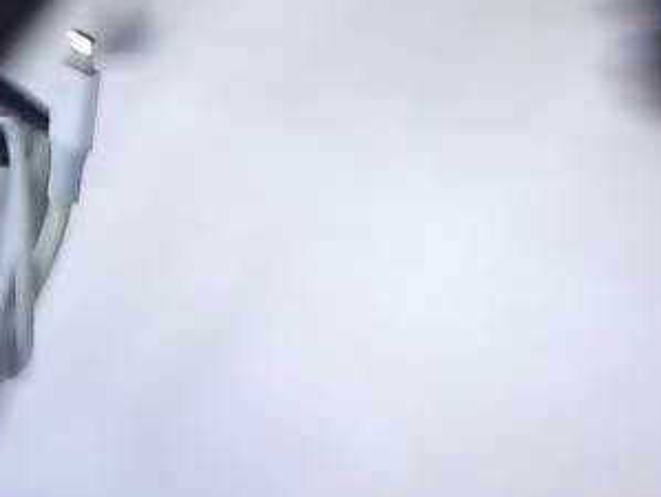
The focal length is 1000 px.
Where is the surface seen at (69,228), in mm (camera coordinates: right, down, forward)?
(-155, -12, 587)

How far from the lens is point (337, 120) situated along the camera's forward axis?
476mm

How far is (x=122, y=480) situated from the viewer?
44.8cm

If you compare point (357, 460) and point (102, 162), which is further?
point (102, 162)

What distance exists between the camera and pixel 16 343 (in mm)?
194

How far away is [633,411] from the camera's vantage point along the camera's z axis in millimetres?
317

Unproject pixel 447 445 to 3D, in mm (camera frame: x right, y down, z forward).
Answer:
(40, 67, 351)

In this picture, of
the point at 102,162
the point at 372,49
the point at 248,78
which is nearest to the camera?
the point at 372,49

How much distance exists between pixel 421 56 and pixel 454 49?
18 millimetres

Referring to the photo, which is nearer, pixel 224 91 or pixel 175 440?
pixel 175 440

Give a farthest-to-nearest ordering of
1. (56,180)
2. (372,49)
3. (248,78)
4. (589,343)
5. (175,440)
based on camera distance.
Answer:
(248,78)
(372,49)
(175,440)
(589,343)
(56,180)

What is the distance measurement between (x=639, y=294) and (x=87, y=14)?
50.7cm

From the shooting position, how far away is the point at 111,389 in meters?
0.486

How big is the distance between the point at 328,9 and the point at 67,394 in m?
0.241

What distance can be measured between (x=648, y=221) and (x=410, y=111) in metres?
0.133

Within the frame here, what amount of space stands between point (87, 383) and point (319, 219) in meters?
0.151

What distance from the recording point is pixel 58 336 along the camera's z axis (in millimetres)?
539

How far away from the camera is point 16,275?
19.1cm

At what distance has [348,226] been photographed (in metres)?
0.435

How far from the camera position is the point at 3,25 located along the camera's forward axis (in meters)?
0.742

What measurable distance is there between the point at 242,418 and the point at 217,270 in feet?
0.279

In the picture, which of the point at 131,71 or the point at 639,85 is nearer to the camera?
the point at 639,85

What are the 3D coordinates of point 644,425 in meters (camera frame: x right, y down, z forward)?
(0.093, 0.052, 0.312)
